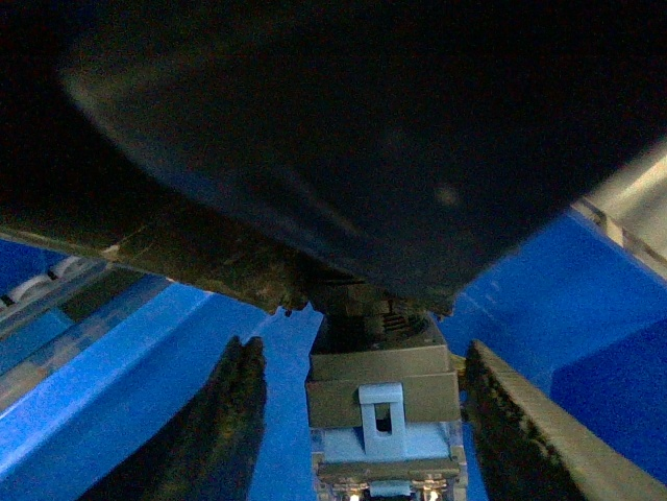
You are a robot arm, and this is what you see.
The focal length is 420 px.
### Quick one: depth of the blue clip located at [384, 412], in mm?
around 92 mm

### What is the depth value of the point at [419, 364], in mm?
around 91 mm

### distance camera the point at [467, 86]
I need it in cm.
around 5.4 cm

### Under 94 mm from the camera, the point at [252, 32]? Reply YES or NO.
YES

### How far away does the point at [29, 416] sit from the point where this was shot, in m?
around 0.137 m

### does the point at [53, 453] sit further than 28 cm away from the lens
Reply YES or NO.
NO

